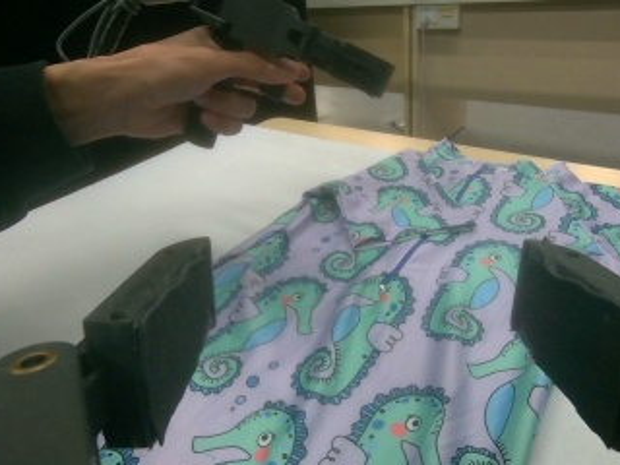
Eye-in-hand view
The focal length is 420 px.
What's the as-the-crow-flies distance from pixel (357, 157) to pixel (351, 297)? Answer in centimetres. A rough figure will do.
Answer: 27
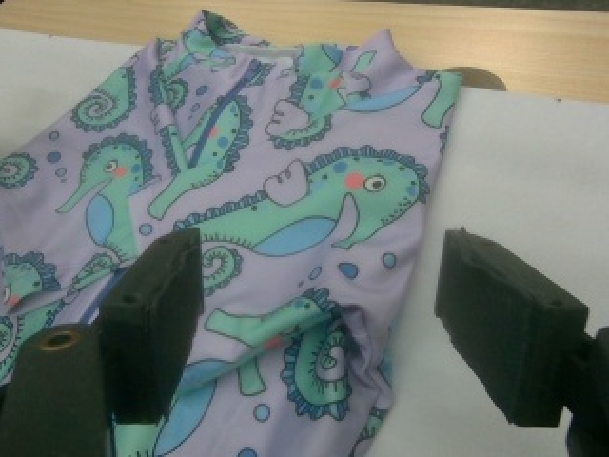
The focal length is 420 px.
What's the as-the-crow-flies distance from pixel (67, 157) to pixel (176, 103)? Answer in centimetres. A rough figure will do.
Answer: 8
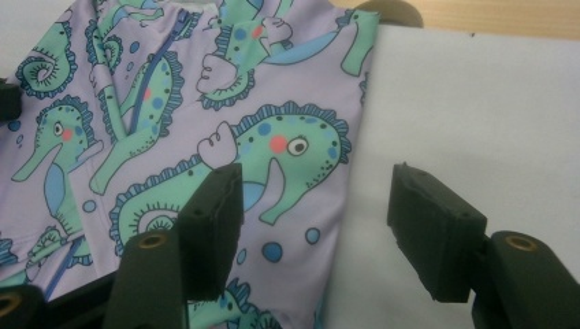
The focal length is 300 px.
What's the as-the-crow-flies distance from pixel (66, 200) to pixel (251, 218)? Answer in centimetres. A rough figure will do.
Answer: 11
